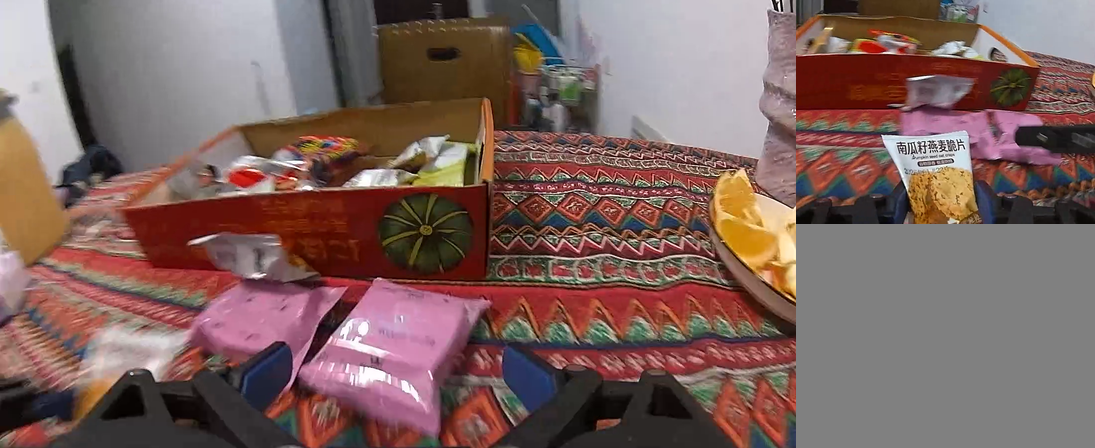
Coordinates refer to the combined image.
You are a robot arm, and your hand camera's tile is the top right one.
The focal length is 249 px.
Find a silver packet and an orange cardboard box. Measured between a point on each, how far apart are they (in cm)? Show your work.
Silver packet: pixel (937, 93), depth ≈ 24.4 cm
Orange cardboard box: pixel (840, 84), depth ≈ 25.5 cm
Gap across the image ≈ 10.8 cm
Depth gap = 25.5 − 24.4 = 1.1 cm
Total distance = √(gap across the image² + depth gap²) = √(10.8² + 1.1²) = 10.9 cm
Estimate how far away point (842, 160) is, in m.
0.210
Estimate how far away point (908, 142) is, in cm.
14.7
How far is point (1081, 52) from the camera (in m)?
0.859
